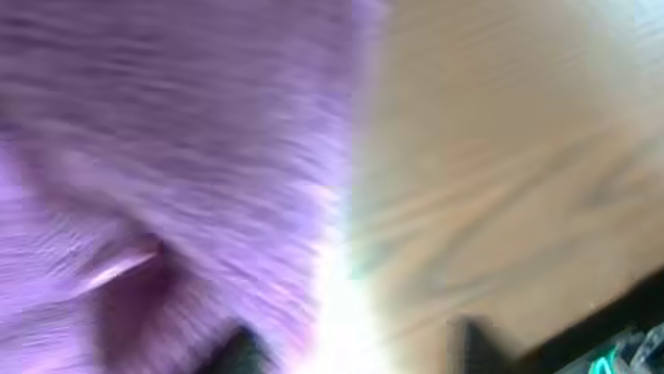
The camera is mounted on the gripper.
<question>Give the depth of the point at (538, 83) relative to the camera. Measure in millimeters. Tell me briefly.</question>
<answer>The range from the camera to the point at (538, 83) is 155mm.</answer>
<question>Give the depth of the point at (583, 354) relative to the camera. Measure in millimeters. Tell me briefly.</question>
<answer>The range from the camera to the point at (583, 354) is 330mm.</answer>
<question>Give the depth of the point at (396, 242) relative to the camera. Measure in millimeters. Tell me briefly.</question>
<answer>The range from the camera to the point at (396, 242) is 179mm.</answer>
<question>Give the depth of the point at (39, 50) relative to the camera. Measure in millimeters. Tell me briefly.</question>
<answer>The range from the camera to the point at (39, 50) is 91mm.</answer>
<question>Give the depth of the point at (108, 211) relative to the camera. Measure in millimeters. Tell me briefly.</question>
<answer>The range from the camera to the point at (108, 211) is 120mm.</answer>
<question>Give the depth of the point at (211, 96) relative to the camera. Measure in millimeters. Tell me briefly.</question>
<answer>The range from the camera to the point at (211, 96) is 111mm.</answer>
